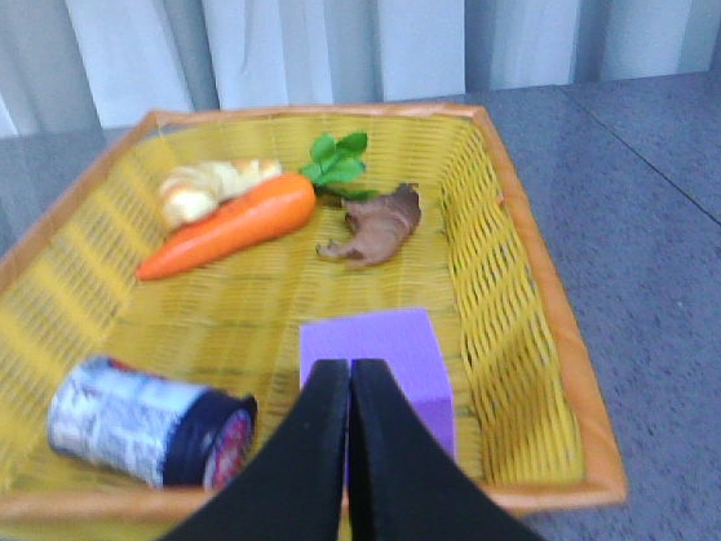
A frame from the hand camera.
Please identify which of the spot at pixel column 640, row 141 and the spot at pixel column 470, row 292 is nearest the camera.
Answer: spot at pixel column 470, row 292
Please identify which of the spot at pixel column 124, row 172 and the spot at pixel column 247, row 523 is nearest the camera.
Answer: spot at pixel column 247, row 523
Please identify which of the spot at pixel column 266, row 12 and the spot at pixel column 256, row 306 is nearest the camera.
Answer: spot at pixel column 256, row 306
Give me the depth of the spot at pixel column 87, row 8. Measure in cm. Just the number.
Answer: 63.0
